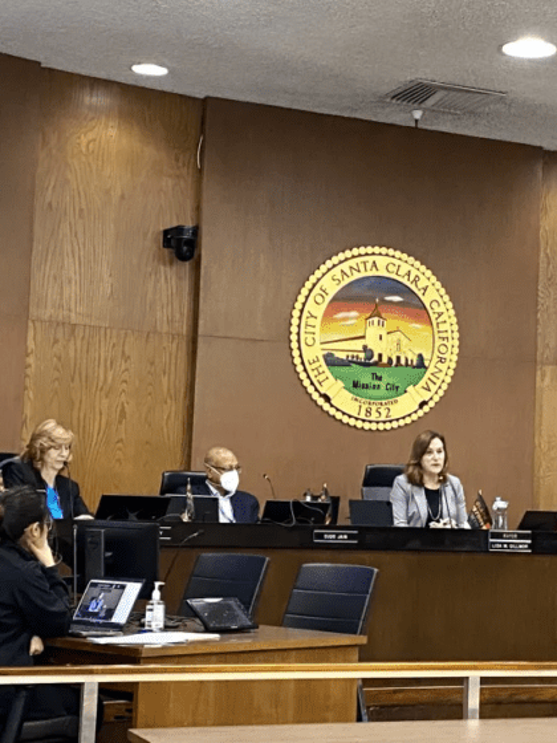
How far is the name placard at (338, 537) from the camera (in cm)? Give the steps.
Opposite edges: (313, 536), (358, 537)
Physical size ~ 20.1 cm
Size in the image = sqrt((358 - 313)**2 + (537 - 536)**2) = 45 px
Focal length ~ 1530 px
Depth = focal length * physical size / size in the image = 1530 * 20.1 / 45 = 683.4 cm
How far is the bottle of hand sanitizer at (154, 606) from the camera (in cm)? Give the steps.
Opposite edges: (155, 581), (152, 631)
Physical size ~ 16.2 cm
Size in the image = sqrt((155 - 152)**2 + (631 - 581)**2) = 50 px
Depth = focal length * physical size / size in the image = 1530 * 16.2 / 50 = 495.7 cm
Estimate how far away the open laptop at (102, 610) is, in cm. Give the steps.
Opposite edges: (70, 631), (142, 581)
Physical size ~ 27.9 cm
Size in the image = sqrt((142 - 70)**2 + (631 - 581)**2) = 88 px
Depth = focal length * physical size / size in the image = 1530 * 27.9 / 88 = 485.1 cm
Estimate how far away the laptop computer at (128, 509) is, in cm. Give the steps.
Opposite edges: (97, 507), (167, 509)
Physical size ~ 29.5 cm
Size in the image = sqrt((167 - 97)**2 + (509 - 507)**2) = 70 px
Depth = focal length * physical size / size in the image = 1530 * 29.5 / 70 = 644.8 cm
